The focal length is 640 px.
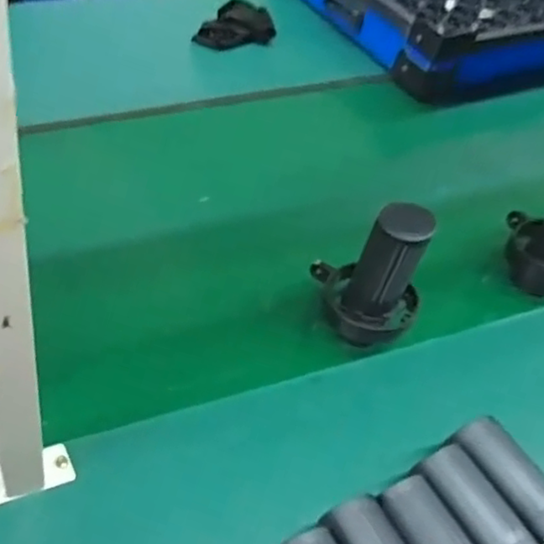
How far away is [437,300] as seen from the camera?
96.1cm

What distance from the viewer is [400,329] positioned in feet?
2.364

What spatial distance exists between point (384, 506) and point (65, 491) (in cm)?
30.2

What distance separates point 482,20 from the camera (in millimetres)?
1418

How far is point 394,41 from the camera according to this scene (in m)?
1.206

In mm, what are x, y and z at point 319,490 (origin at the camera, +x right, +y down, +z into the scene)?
(50, 243, 709)

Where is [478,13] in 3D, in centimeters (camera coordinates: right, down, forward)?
(36.2, -46.8, 143.6)

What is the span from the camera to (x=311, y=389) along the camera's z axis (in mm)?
711

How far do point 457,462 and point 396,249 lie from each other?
207 millimetres

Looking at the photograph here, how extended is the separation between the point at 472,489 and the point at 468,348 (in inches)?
8.84

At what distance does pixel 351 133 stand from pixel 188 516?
629mm

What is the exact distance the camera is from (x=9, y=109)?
0.278 meters

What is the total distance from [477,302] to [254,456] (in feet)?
1.411

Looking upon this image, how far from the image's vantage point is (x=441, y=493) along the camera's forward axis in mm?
597

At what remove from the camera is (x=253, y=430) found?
2.271ft

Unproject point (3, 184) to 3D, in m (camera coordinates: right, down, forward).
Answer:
(-0.128, -0.042, 0.298)

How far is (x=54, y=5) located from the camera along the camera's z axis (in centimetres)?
110.4

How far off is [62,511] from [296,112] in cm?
68.3
